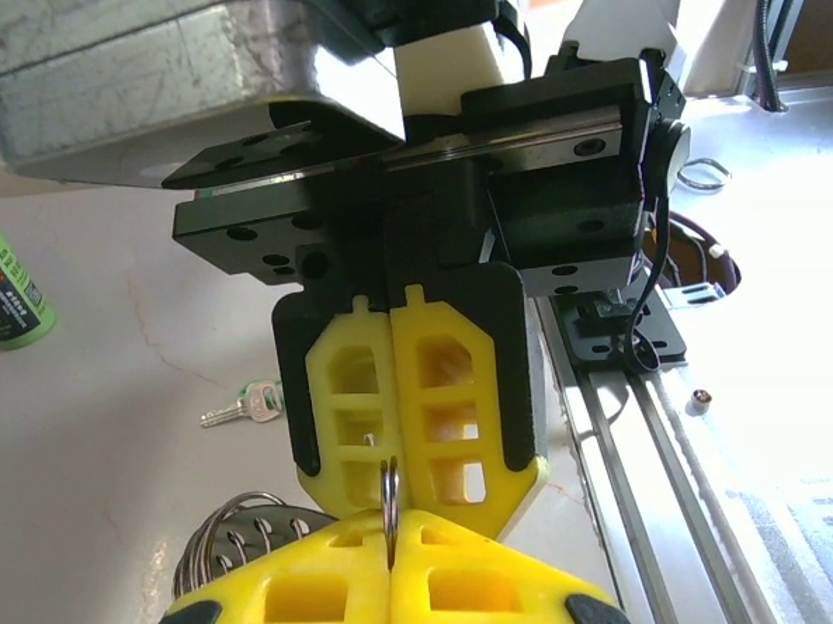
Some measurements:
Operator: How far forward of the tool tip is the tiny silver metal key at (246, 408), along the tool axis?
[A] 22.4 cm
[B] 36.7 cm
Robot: A
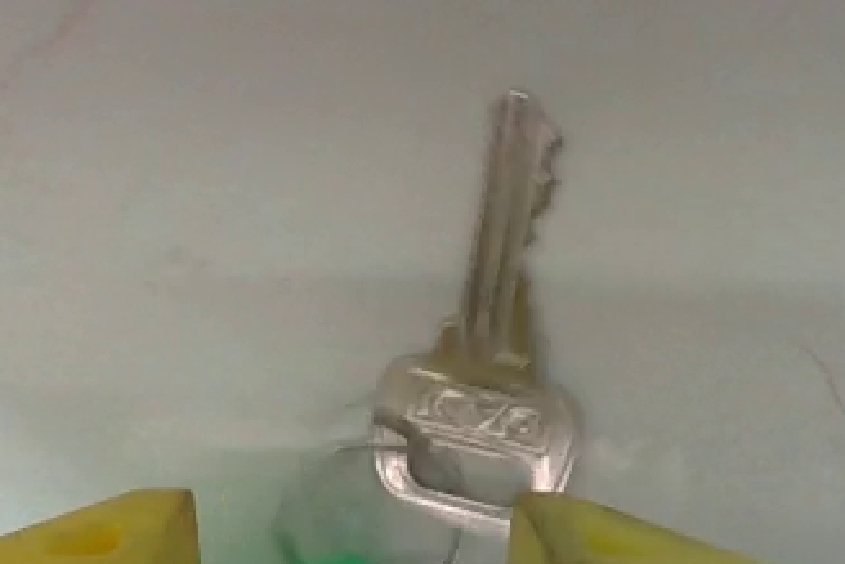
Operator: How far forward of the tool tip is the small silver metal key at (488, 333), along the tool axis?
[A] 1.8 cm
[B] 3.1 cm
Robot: B
